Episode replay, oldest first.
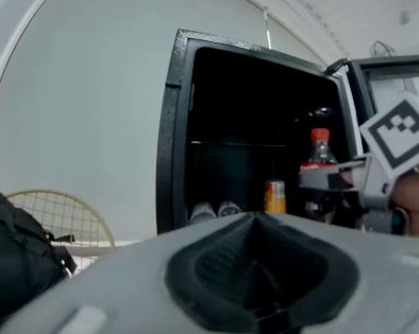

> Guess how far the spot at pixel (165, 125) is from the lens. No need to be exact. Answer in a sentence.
From where the picture was taken, the spot at pixel (165, 125) is about 21 cm away.
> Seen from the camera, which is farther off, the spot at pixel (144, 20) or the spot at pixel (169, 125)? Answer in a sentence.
Depth comparison of the spot at pixel (144, 20) and the spot at pixel (169, 125): the farther is the spot at pixel (144, 20).
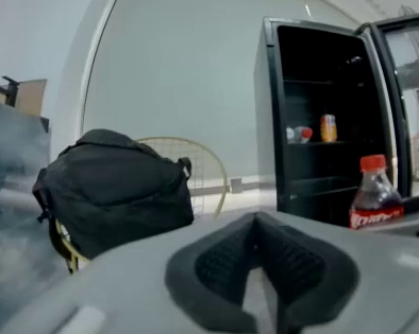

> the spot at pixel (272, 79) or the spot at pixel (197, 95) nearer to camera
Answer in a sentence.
In the comparison between the spot at pixel (272, 79) and the spot at pixel (197, 95), the closer to the camera is the spot at pixel (272, 79).
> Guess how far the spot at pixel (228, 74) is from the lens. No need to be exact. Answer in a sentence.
In this image, the depth of the spot at pixel (228, 74) is roughly 88 cm.
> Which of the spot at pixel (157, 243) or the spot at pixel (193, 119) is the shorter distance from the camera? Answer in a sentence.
From the camera's viewpoint, the closer of the spot at pixel (157, 243) and the spot at pixel (193, 119) is the spot at pixel (157, 243).
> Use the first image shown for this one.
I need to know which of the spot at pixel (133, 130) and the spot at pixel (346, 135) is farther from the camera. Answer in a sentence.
Of the spot at pixel (133, 130) and the spot at pixel (346, 135), the one sitting further away is the spot at pixel (133, 130).
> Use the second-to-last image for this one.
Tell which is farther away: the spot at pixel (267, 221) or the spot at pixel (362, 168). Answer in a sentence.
In terms of distance to the camera, between the spot at pixel (267, 221) and the spot at pixel (362, 168) the larger belongs to the spot at pixel (362, 168).
